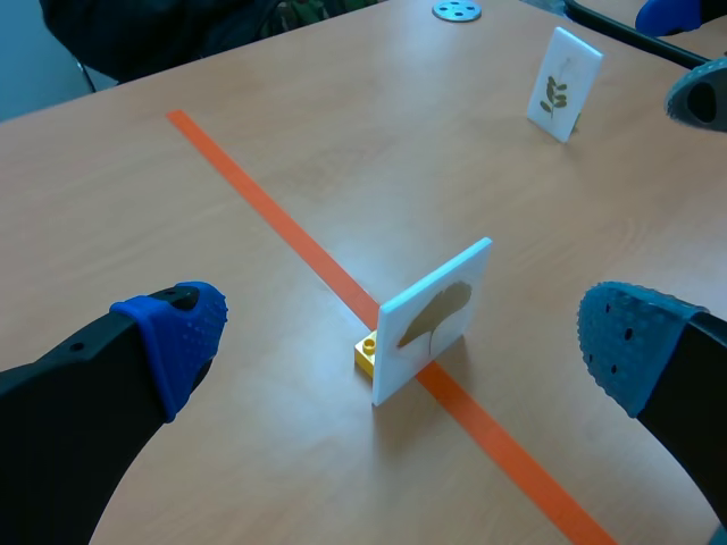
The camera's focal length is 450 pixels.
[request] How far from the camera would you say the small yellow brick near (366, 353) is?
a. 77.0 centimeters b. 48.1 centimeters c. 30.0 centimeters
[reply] c. 30.0 centimeters
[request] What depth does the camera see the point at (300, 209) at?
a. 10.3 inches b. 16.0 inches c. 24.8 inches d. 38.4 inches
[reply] b. 16.0 inches
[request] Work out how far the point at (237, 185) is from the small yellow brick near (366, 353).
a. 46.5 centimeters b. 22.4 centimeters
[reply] b. 22.4 centimeters
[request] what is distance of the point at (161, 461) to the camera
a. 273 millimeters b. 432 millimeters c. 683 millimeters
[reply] a. 273 millimeters
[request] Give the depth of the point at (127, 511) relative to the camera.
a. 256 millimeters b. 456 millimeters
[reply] a. 256 millimeters
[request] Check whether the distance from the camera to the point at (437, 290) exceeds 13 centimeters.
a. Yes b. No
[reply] a. Yes
